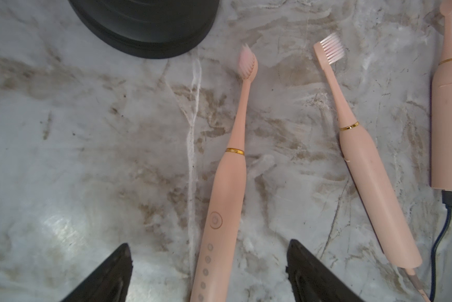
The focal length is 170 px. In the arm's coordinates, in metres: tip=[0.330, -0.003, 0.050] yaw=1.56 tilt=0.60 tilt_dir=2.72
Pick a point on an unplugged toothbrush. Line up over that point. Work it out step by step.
Unplugged toothbrush: at (213, 268)
Going straight down, the gripper lands at: (192, 226)
Gap right in the image: about 0.010 m
Gap up in the image: about -0.020 m
Image right, in the arm's axes = (cos(yaw), sin(yaw)) = (cos(1.56), sin(1.56)) = (0.011, 1.000)
Image up, in the arm's axes = (-sin(yaw), cos(yaw)) = (-1.000, 0.011)
Move = gap right * image right + gap up * image up = 0.010 * (0.011, 1.000) + (-0.020) * (-1.000, 0.011) = (0.020, 0.010) m
Target = tip + move = (0.330, -0.003) + (0.020, 0.010) = (0.350, 0.007) m
Length of the move = sqrt(0.020^2 + 0.010^2) = 0.022 m
Lined up already (within 0.02 m)? 0.022 >= 0.02, so no
